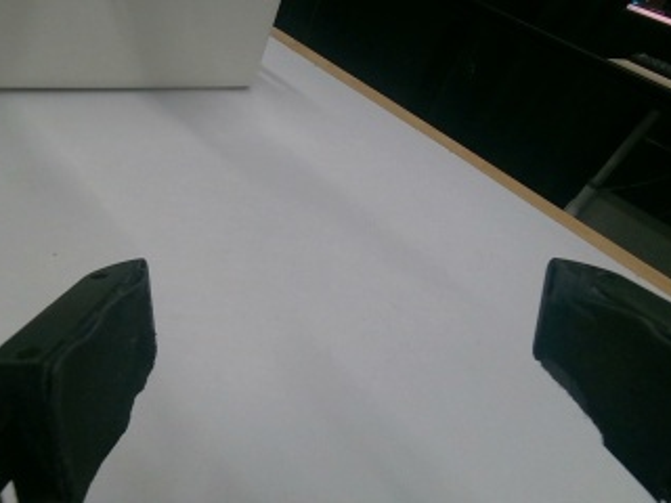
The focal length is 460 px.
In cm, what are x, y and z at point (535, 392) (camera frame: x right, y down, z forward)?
(10.4, 7.4, 24.4)

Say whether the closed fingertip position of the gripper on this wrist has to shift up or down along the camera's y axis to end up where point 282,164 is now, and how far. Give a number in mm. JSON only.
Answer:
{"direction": "up", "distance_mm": 70}

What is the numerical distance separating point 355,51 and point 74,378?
64.74 inches

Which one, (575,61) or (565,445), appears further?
(575,61)

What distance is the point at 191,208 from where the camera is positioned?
256 millimetres

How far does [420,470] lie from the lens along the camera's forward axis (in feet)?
0.60

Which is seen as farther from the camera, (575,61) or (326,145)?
(575,61)

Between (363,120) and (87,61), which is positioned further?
(363,120)

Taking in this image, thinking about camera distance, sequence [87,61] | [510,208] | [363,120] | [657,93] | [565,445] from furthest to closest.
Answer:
1. [657,93]
2. [363,120]
3. [510,208]
4. [87,61]
5. [565,445]

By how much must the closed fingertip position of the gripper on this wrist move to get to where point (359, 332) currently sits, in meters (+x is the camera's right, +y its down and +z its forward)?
(0.011, 0.034, 0.118)

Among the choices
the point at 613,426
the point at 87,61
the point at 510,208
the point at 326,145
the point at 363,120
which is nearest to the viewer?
the point at 613,426

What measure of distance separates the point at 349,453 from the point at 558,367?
0.11 m

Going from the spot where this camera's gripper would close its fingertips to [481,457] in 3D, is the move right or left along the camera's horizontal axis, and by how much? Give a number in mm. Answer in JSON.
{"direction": "right", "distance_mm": 62}

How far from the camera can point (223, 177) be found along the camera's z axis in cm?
29.3

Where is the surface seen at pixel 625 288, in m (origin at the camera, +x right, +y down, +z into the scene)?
(0.050, 0.006, 0.082)

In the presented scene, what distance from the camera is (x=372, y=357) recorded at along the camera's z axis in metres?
0.22

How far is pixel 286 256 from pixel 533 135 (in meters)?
1.89

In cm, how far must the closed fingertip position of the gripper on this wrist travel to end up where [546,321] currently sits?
4.6

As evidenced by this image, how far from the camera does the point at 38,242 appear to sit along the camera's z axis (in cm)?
19.8

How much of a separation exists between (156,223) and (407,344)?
0.15 meters

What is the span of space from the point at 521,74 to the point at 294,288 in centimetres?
186.0

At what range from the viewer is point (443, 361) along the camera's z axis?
0.24 m

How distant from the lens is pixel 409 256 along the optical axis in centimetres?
30.0

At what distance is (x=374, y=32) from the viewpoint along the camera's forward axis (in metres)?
1.50

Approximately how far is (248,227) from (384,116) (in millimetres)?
285

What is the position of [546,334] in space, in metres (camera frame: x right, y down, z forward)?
(0.041, 0.016, 0.093)

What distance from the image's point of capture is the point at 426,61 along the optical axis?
59.22 inches
